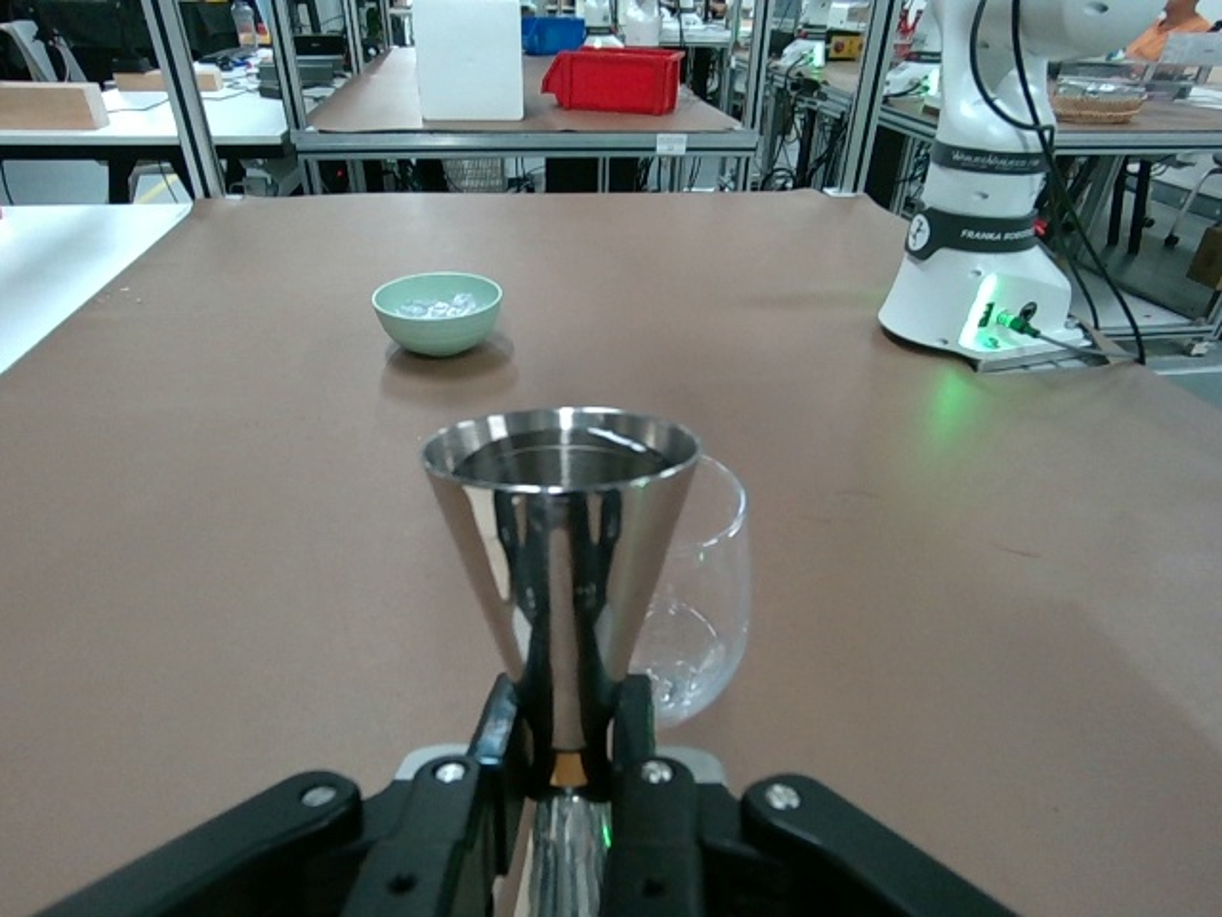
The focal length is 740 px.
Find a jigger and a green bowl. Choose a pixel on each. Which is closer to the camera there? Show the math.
Jigger: at (562, 497), depth: about 10.3 cm
Green bowl: at (434, 335), depth: about 73.6 cm
Depths: 10.3 < 73.6
Closer: jigger
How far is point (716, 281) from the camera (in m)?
0.991
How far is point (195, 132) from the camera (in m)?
1.199
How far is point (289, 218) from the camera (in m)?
1.202
